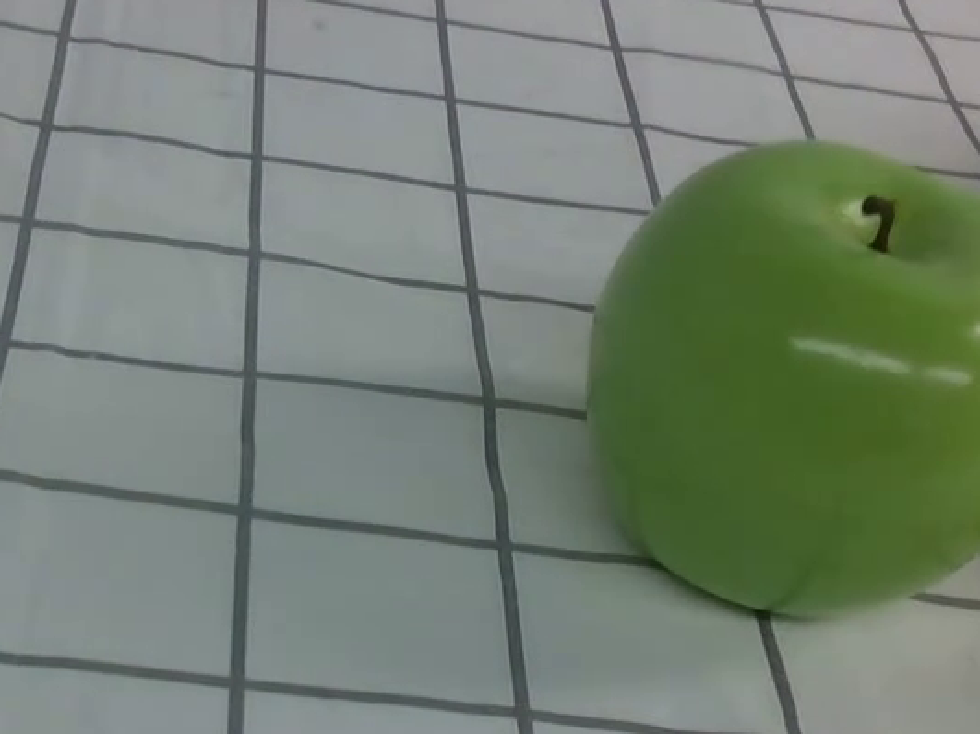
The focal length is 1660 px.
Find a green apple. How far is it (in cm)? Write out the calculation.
Location: (835, 336)
Opposite edges: (743, 603), (903, 167)
Span in pixels = √((903 - 743)² + (603 - 167)²) = 464 px
Real span ≈ 7.8 cm
Depth = focal length · real span / span in pixels = 1660 · 7.8 / 464 = 27.9 cm
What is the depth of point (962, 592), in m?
0.317
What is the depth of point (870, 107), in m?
0.448
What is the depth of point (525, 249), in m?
0.371
